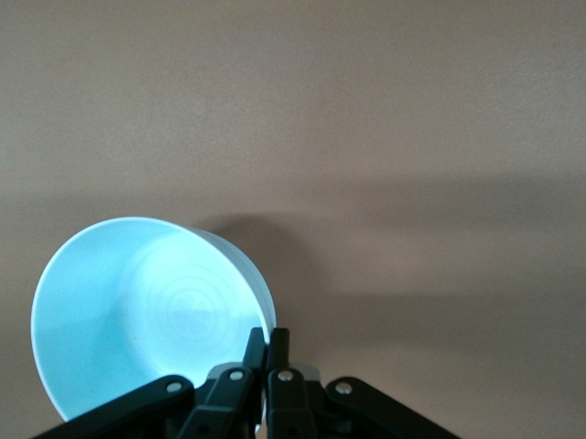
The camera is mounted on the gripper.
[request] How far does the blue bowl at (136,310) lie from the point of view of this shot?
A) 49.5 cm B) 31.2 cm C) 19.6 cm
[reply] C)
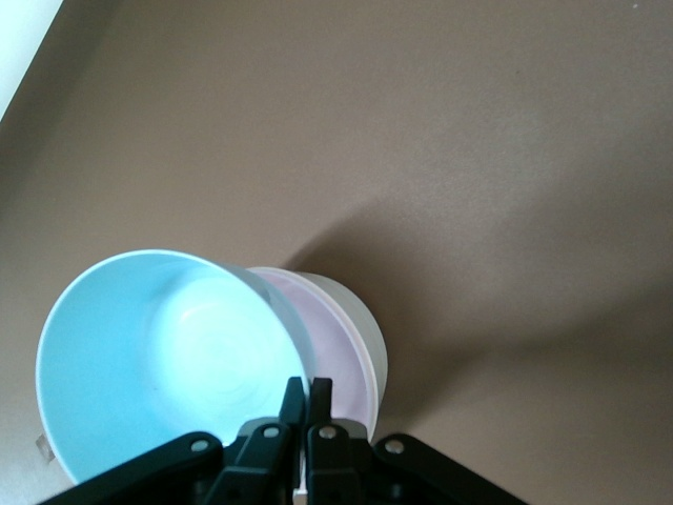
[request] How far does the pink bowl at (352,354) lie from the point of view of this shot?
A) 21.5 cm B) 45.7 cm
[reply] A)
